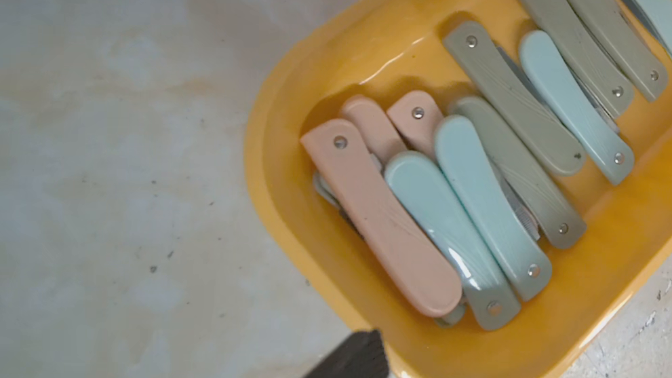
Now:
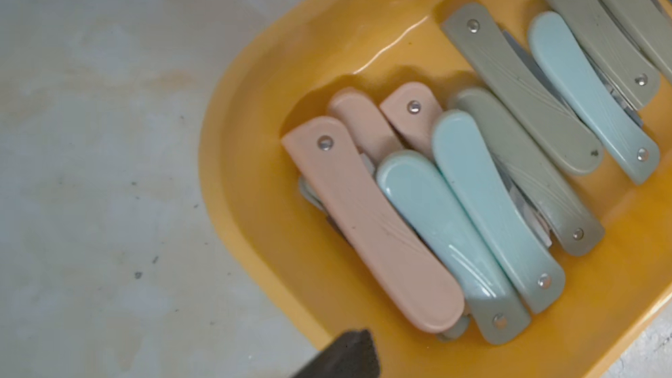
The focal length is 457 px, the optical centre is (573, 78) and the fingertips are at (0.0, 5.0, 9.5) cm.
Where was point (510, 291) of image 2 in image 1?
[503, 280]
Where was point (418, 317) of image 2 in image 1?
[422, 301]
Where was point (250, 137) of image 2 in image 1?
[280, 134]
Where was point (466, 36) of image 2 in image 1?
[464, 51]
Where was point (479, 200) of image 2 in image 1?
[476, 197]
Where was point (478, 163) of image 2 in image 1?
[476, 164]
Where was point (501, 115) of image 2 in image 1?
[495, 121]
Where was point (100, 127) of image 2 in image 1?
[124, 128]
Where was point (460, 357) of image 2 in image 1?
[457, 342]
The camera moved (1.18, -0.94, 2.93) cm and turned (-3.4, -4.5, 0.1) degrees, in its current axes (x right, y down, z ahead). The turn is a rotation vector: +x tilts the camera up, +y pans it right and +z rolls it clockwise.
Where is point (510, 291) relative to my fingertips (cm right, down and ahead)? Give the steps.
In image 1: (503, 280)
Lens distortion: small
Without the rotation = (503, 280) rotated by (3.4, 4.5, -0.1) degrees = (541, 247)
Shift in y = 247 - 291 = -44 px
Pixels from centre = 247 - 78 = 169 px
Depth = (focal length * move down - pixels from centre * move ahead) / shift = (457 * (-0.94) - 169 * 2.93) / (-44) = (-429.58 - 495.17) / (-44) = -924.75 / (-44) = 21.0 cm
Right of the camera ≈ -2.9 cm
Down from the camera ≈ 9.1 cm
From the fingertips = (right, down, depth) - fingertips = (-2.9, 9.1, 21.0) - (0.0, 5.0, 9.5) = (-2.9, 4.1, 11.5) cm
If I closed now, would that point be between the fingertips? no
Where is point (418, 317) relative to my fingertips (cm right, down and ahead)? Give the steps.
In image 1: (422, 301)
Lens distortion: small
Without the rotation = (422, 301) rotated by (3.4, 4.5, -0.1) degrees = (465, 264)
Shift in y = 264 - 317 = -53 px
Pixels from centre = 264 - 78 = 186 px
Depth = (focal length * move down - pixels from centre * move ahead) / shift = (457 * (-0.94) - 186 * 2.93) / (-53) = (-429.58 - 544.98) / (-53) = -974.56 / (-53) = 18.4 cm
Right of the camera ≈ -6.3 cm
Down from the camera ≈ 9.0 cm
From the fingertips = (right, down, depth) - fingertips = (-6.3, 9.0, 18.4) - (0.0, 5.0, 9.5) = (-6.3, 4.0, 8.9) cm
If I closed now, would that point be between the fingertips? no
